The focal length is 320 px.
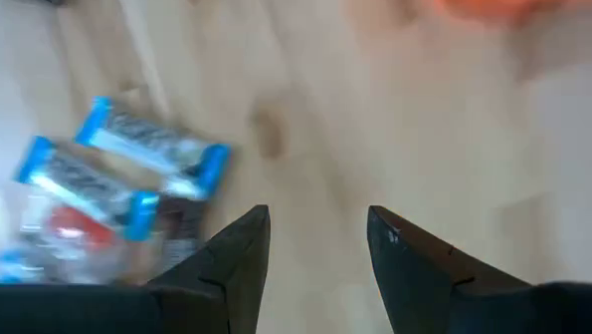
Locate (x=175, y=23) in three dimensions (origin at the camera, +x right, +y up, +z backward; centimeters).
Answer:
(-7.8, 9.3, -20.6)

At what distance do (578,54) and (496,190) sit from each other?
95 millimetres

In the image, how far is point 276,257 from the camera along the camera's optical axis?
21.2cm

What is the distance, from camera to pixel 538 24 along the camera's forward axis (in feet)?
0.643

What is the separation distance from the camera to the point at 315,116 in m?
0.206

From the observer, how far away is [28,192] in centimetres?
21.8

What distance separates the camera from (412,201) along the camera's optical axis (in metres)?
0.206

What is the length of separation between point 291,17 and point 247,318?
18.3 cm

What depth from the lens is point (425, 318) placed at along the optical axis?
2.75 inches

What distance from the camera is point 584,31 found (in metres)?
0.195

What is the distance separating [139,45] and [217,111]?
6.7 centimetres

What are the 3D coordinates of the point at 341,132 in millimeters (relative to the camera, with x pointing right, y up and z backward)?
(29, 22, -206)

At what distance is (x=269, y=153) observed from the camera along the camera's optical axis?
20.9 centimetres

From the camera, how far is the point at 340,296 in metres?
0.212

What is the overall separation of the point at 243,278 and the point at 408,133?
0.540 ft

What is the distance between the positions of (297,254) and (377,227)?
126 mm

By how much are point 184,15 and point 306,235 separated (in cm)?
16.3

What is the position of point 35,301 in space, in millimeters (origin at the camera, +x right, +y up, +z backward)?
(-28, -14, -34)
